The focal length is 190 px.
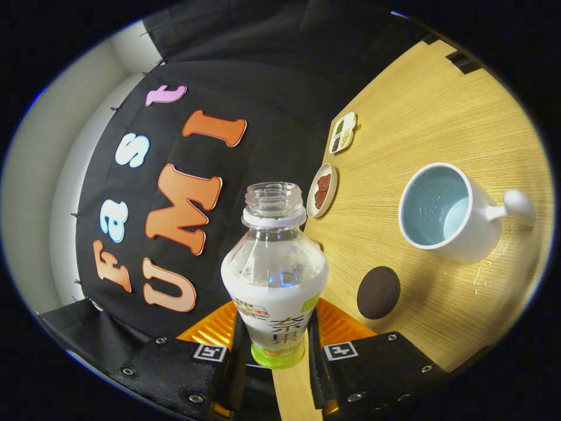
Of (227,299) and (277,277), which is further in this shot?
(227,299)

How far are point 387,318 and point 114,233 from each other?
3.617ft

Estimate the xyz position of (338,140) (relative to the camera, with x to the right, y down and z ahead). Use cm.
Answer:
(19.3, -27.2, 58.4)

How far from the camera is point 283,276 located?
0.082 m

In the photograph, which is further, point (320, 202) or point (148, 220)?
point (148, 220)

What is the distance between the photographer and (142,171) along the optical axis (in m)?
0.712

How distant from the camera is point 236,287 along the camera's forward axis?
0.082 metres

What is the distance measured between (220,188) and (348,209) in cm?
52.0

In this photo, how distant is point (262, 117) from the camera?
772 mm

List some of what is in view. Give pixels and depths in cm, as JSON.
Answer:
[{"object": "round dark brown coaster", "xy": [378, 292], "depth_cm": 22.9}, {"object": "white label", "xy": [275, 309], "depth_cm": 8.0}, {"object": "light wooden tabletop", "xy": [423, 134], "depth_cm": 22.5}]

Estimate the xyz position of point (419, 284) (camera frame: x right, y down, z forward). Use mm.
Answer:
(169, 100, 170)

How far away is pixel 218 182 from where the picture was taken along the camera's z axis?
74.1 cm

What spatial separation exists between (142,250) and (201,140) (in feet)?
2.080

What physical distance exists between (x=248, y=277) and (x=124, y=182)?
3.248 feet

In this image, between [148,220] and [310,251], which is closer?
[310,251]

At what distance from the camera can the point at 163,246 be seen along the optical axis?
70.8 cm

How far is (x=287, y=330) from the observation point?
0.308 feet

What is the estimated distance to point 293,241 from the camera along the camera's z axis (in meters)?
0.091
